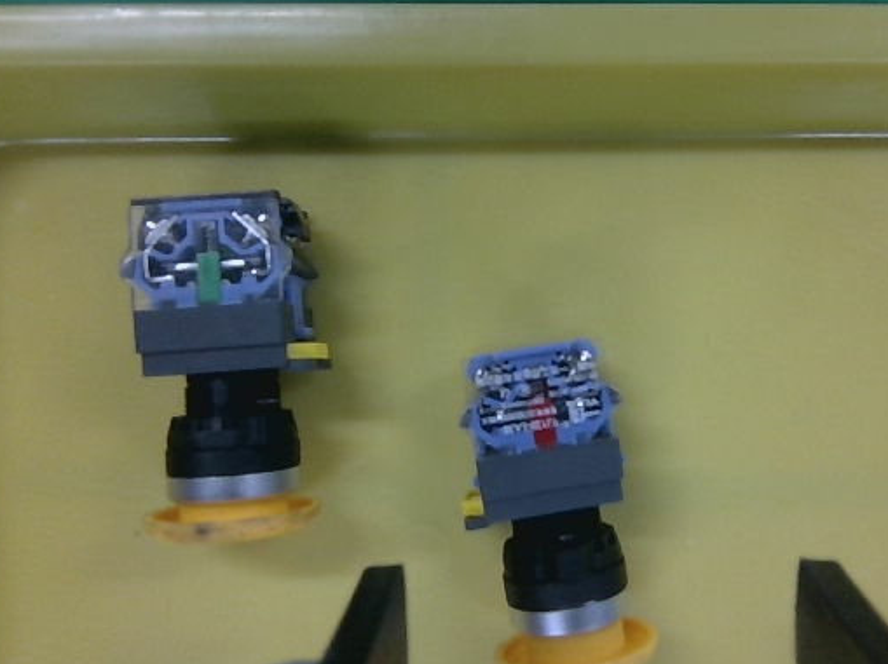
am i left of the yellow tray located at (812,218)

Yes

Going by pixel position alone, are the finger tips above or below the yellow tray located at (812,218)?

Below

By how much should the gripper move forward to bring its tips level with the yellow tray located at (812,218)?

6.0 centimetres

